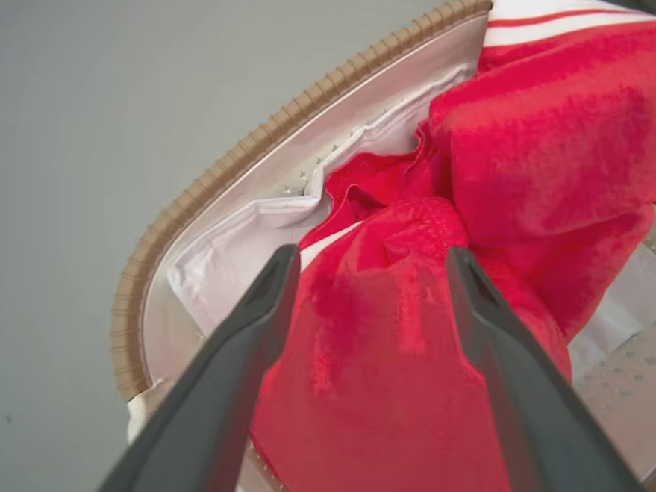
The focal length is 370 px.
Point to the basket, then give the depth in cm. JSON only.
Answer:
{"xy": [199, 195], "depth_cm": 16.8}

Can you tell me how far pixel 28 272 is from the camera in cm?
32.9

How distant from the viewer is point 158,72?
1.128 feet

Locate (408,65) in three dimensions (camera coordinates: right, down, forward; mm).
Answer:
(42, -95, 184)

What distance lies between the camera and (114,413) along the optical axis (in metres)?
0.310

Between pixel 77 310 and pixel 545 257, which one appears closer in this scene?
pixel 545 257

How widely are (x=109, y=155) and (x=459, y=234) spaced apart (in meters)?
0.314

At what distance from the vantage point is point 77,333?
12.61 inches

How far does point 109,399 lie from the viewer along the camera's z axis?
0.312 meters

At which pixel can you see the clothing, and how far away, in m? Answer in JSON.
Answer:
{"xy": [558, 151], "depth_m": 0.149}

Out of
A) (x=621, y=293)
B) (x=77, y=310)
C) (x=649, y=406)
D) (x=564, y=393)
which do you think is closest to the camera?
(x=564, y=393)

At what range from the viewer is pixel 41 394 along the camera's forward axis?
31.6 centimetres

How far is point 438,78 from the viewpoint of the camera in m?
0.200

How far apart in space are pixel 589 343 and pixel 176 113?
0.378 meters

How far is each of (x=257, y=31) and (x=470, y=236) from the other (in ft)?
0.947

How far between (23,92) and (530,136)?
43.6 cm

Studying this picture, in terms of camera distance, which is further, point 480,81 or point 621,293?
point 621,293

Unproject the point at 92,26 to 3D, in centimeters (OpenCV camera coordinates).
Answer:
(-22.7, -21.1, 35.5)

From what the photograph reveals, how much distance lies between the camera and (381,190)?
0.227m
